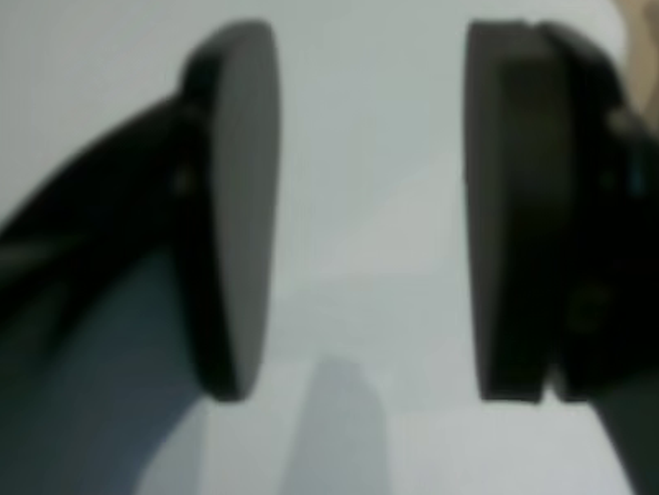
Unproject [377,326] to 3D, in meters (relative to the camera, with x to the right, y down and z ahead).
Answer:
(0.010, 0.015, 0.184)

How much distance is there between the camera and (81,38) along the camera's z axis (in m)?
0.185

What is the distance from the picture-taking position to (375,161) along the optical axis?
194mm

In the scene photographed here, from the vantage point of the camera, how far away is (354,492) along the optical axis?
17.5 centimetres

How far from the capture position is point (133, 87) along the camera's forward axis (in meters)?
0.185

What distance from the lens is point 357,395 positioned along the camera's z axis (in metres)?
0.180

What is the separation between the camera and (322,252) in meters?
0.185

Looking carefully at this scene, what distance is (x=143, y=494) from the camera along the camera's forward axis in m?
0.166

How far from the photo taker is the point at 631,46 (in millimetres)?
219

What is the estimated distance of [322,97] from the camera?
0.639 feet

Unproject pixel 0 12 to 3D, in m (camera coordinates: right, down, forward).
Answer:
(-0.067, -0.049, 0.183)

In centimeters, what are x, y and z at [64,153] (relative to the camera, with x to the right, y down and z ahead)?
(-5.1, -1.9, 17.8)

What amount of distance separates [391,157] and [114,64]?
62mm
